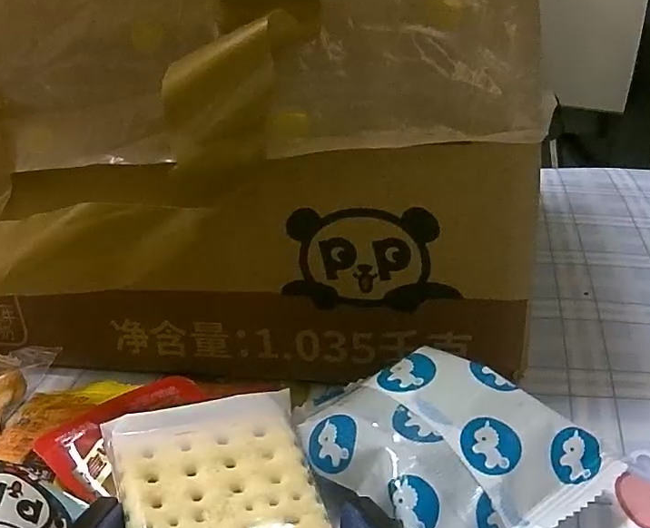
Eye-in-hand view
### What's the distance from my viewpoint to pixel (x=236, y=321)? (Unit: millimetres)
232

### Estimate how far from the lens pixel (x=536, y=451) is. (Unit: millimetres)
153

### Next: pixel (x=58, y=474) or pixel (x=170, y=200), which is closer to the camera?
pixel (x=58, y=474)

### How far back from pixel (x=98, y=507) is pixel (x=461, y=210) along the optical axis? (Unit: millimetres)
80

### What's the z-distance of pixel (x=148, y=37) from the camera? (Unit: millimetres)
191

### How far apart are pixel (x=98, y=507) and pixel (x=461, y=210) in real space, point to point? (Unit: millimetres)
130

